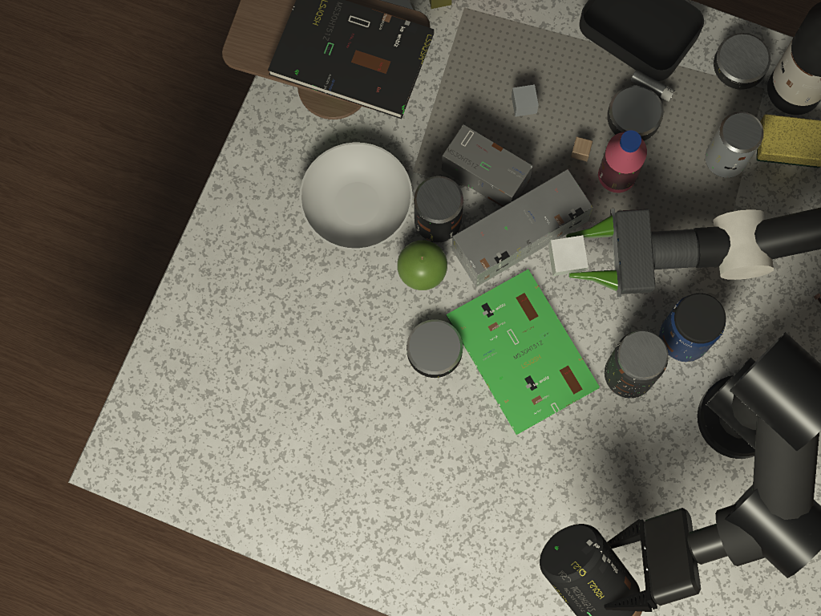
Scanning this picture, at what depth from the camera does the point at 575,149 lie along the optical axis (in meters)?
2.236

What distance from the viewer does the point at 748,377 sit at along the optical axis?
1.630 m

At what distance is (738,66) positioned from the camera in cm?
225.7

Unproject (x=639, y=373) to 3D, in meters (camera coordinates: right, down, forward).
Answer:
(0.324, 0.093, 2.028)

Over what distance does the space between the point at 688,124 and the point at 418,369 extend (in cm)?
58.7

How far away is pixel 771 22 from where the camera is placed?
3066 mm

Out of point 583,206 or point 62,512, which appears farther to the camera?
point 62,512

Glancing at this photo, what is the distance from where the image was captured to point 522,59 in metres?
2.301

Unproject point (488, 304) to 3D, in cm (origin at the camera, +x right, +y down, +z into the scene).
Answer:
(12.0, -0.6, 219.8)

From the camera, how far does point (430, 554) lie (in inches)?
83.46

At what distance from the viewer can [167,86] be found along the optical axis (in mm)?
3047

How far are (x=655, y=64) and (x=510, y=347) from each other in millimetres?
522

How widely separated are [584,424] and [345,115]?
61.5 centimetres

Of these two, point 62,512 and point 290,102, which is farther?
point 62,512

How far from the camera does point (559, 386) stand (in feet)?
7.111

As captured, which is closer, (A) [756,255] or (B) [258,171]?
(A) [756,255]

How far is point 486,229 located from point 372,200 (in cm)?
20.0
